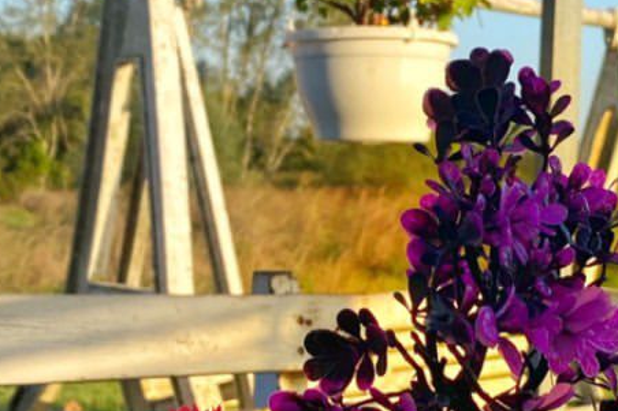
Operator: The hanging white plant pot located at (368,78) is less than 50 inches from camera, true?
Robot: Nope
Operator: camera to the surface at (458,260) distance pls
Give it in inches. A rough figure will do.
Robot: 29
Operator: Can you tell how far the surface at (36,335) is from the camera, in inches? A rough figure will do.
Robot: 57
